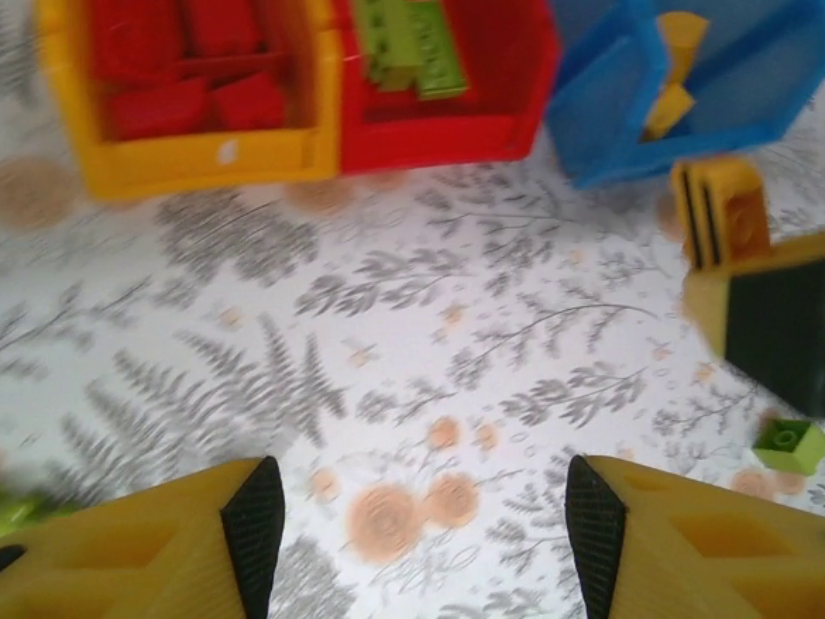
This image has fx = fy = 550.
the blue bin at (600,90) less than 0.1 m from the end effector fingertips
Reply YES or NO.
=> NO
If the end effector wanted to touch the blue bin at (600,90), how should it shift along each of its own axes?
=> right by 0.102 m, then up by 0.034 m, then forward by 0.256 m
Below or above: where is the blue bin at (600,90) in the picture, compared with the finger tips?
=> above
